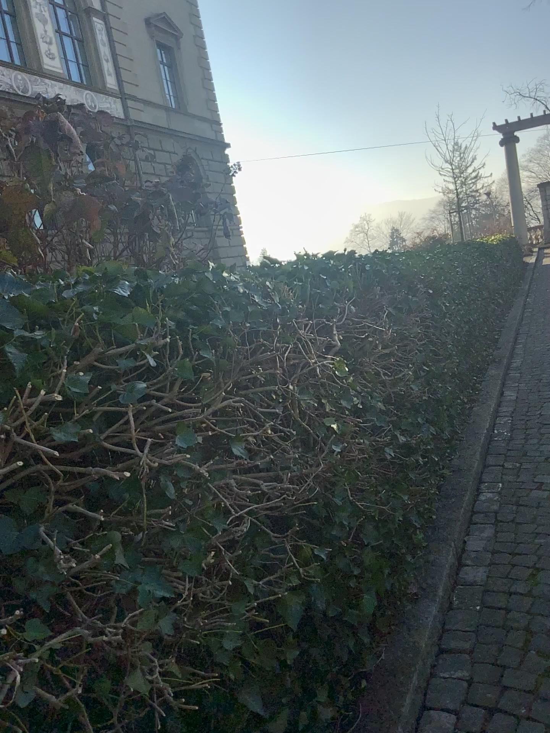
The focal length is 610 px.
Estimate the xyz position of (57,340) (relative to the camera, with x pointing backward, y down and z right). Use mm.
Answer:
(-1224, -36, -436)

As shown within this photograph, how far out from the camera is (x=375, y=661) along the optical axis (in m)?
2.10

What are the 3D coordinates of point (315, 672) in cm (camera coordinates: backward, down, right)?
(-167, 86, 11)

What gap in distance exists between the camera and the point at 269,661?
1447mm

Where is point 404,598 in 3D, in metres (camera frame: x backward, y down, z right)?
(-2.39, 0.94, 0.51)

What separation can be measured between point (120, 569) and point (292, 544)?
0.65 m

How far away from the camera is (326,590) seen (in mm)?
1731

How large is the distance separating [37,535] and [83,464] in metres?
0.24

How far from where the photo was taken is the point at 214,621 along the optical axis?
1297 millimetres

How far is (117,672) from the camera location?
1.11 meters

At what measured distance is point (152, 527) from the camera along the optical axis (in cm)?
126

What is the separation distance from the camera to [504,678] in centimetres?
208

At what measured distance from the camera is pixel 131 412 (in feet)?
4.57

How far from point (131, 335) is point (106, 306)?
0.09 meters

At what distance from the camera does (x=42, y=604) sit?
1004 millimetres

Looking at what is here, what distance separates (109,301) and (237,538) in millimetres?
672
